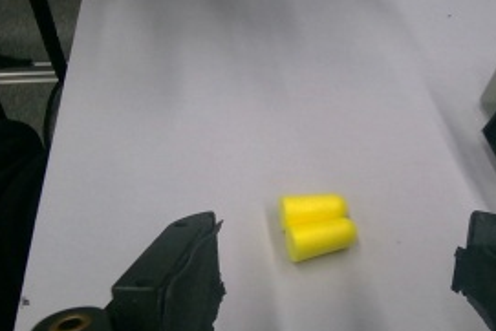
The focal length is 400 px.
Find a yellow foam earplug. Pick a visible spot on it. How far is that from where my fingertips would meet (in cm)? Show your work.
Where the fingertips would meet: at (338, 235), depth ≈ 11.2 cm
Yellow foam earplug: at (317, 238), depth ≈ 13.4 cm
Ahead = object depth − fingertip depth = 13.4 − 11.2 = 2.2 cm
Right of the fingertips ≈ -0.5 cm
Down from the fingertips ≈ 0.2 cm
Straight-line distance = √(ahead² + right² + down²) = √(2.2² + (-0.5)² + 0.2²) = 2.3 cm
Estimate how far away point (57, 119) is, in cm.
16.7
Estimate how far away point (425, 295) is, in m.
0.14
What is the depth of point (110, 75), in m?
0.18
